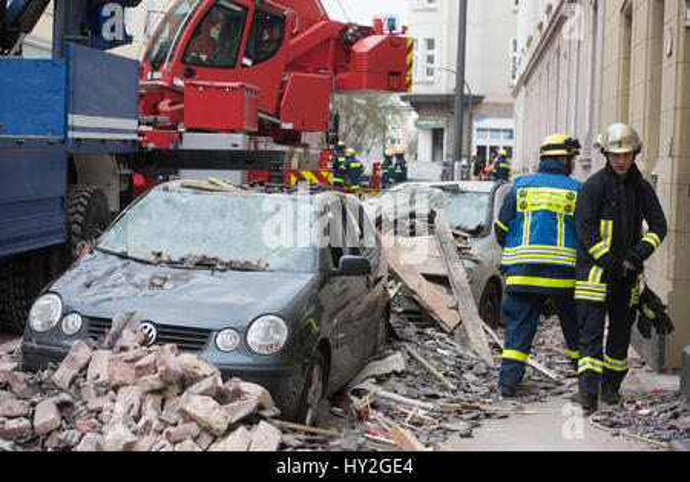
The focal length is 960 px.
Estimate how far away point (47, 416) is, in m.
4.730
